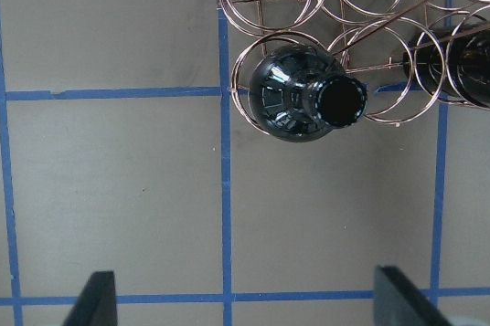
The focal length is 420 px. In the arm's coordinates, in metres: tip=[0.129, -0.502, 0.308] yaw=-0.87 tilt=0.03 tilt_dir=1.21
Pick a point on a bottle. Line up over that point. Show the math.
Bottle: pixel (303, 94)
Where the gripper would land: (227, 156)
Error right in the picture ≈ 0.040 m
Error up in the picture ≈ 0.069 m
Picture right, in the arm's axes = (cos(yaw), sin(yaw)) = (cos(-0.87), sin(-0.87)) = (0.645, -0.764)
Picture up, in the arm's axes = (-sin(yaw), cos(yaw)) = (0.764, 0.645)
Move = error right * picture right + error up * picture up = 0.040 * (0.645, -0.764) + 0.069 * (0.764, 0.645) = (0.079, 0.014) m
Goal = tip + move = (0.129, -0.502) + (0.079, 0.014) = (0.208, -0.488) m
Length of the move = sqrt(0.079^2 + 0.014^2) = 0.080 m
Lined up to begin with (within 0.02 m)? 0.080 >= 0.02, so no
